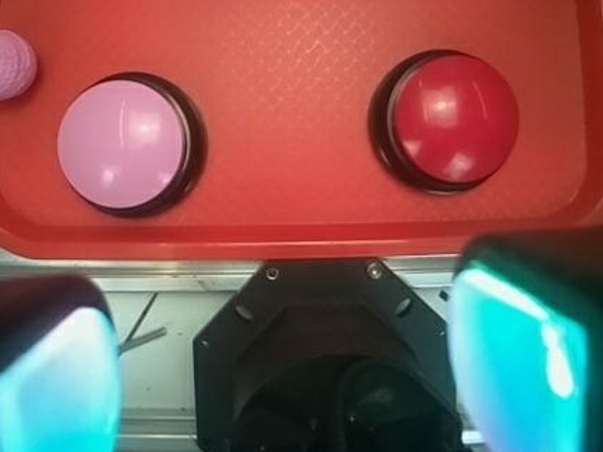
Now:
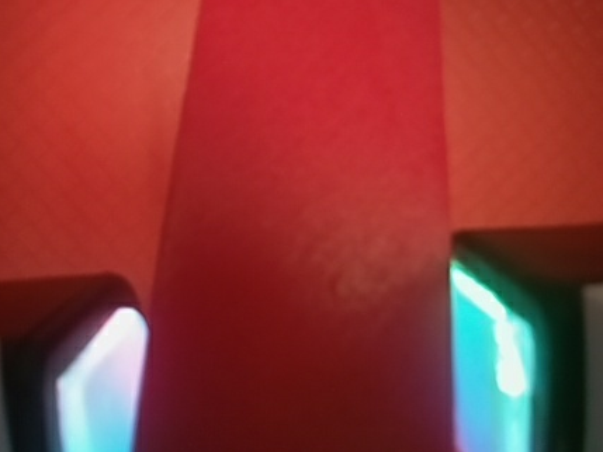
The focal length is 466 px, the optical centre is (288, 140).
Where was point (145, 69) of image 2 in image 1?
out of view
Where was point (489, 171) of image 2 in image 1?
out of view
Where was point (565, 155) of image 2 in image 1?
out of view
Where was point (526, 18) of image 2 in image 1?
out of view
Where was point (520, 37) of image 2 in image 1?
out of view
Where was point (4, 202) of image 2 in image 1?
[75, 13]
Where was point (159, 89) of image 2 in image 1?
out of view
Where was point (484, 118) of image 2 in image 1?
out of view
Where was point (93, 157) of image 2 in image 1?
out of view
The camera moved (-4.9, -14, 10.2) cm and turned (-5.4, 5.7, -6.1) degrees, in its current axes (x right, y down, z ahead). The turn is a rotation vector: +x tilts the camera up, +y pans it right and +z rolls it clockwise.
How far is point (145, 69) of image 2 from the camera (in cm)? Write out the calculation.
Match in image 1: out of view, so can't triangulate
Estimated depth: about 16.0 cm
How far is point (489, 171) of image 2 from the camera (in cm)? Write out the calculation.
Match in image 1: out of view, so can't triangulate
Estimated depth: about 18.0 cm
